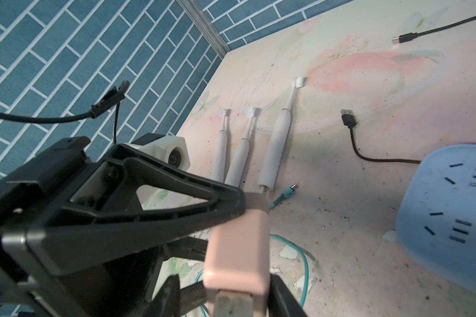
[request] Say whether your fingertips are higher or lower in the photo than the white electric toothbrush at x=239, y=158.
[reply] lower
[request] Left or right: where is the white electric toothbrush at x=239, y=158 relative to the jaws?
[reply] right
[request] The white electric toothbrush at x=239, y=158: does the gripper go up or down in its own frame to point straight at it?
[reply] down
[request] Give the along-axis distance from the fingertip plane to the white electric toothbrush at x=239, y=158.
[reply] 28.3 centimetres
